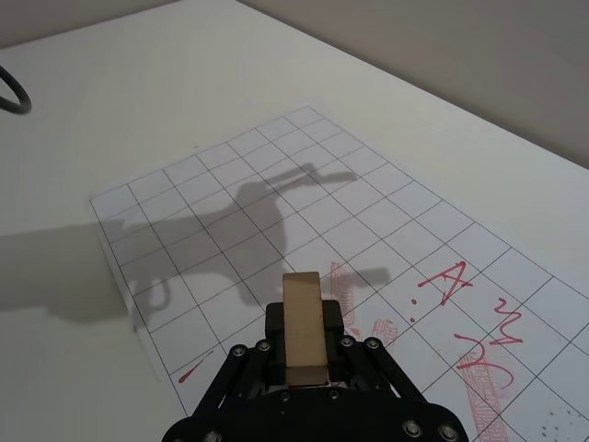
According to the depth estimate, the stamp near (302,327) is 153 mm from the camera.
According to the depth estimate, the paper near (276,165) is 273 mm from the camera.
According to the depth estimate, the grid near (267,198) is 254 mm from the camera.
